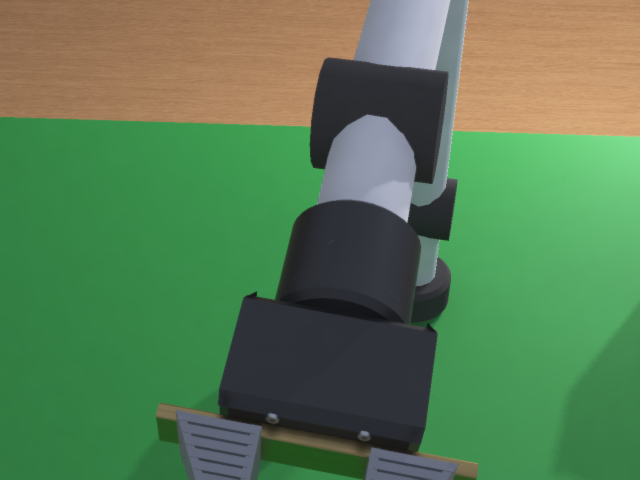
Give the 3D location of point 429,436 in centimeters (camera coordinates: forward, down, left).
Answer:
(85.6, 15.9, -8.9)

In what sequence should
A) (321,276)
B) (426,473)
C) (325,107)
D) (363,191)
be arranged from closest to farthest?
(426,473) → (321,276) → (363,191) → (325,107)

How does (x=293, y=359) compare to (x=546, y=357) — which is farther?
(x=546, y=357)

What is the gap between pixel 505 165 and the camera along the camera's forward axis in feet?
3.708

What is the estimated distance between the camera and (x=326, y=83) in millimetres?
478

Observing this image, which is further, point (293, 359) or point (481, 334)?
point (481, 334)

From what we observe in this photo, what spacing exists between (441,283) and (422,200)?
10.2cm

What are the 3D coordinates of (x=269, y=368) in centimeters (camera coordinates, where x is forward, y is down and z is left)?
(39.2, 4.8, 1.9)

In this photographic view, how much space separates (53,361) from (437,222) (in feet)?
1.147

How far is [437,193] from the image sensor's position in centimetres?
87.1

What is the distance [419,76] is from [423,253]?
44.3 cm

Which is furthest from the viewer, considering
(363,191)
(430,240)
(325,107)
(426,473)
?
(430,240)

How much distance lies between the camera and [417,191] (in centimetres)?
86.7

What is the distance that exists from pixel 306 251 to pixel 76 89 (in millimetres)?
2175

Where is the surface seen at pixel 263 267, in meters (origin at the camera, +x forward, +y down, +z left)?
(1.004, 0.026, 0.054)

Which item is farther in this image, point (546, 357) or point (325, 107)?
point (546, 357)

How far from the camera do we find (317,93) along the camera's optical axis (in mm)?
476

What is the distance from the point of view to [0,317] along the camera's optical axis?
3.111ft

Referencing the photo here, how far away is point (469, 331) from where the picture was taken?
3.101 ft

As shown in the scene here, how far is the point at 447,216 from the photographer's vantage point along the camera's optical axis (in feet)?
2.865

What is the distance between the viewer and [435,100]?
0.470m

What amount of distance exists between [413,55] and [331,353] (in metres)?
0.170

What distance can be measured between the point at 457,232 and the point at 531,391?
20.9 centimetres
